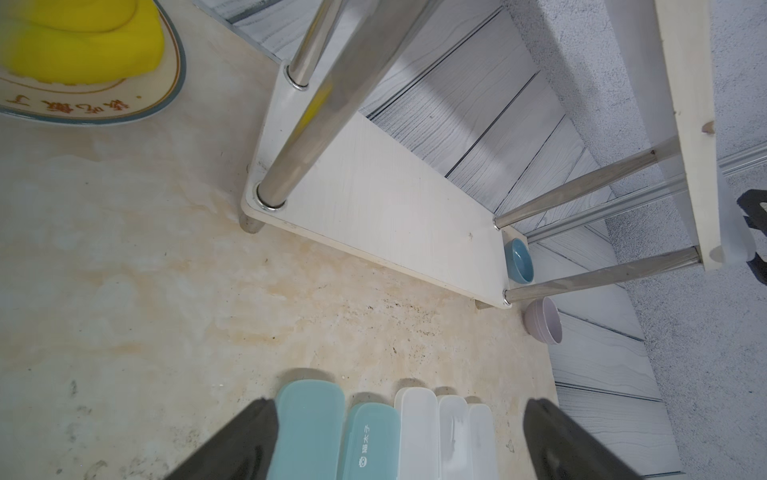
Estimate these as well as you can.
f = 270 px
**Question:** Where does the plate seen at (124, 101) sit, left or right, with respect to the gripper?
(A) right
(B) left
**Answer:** B

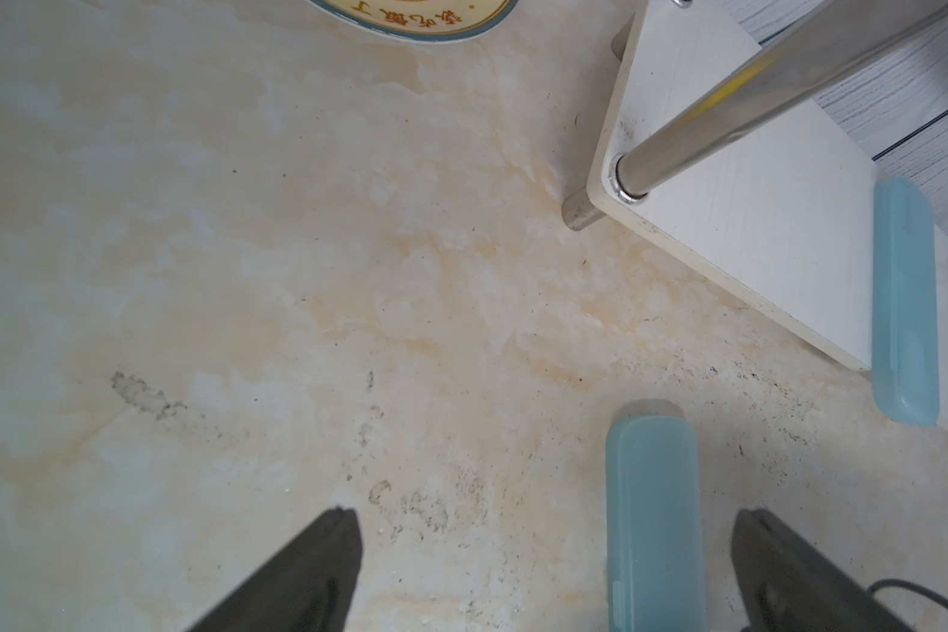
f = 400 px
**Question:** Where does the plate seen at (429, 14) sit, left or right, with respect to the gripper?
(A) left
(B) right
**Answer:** A

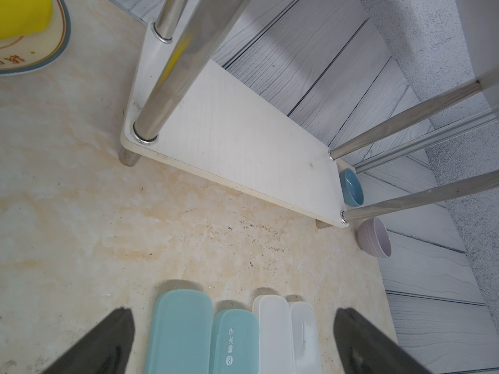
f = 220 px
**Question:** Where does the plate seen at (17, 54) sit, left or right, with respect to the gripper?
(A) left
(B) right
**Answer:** A

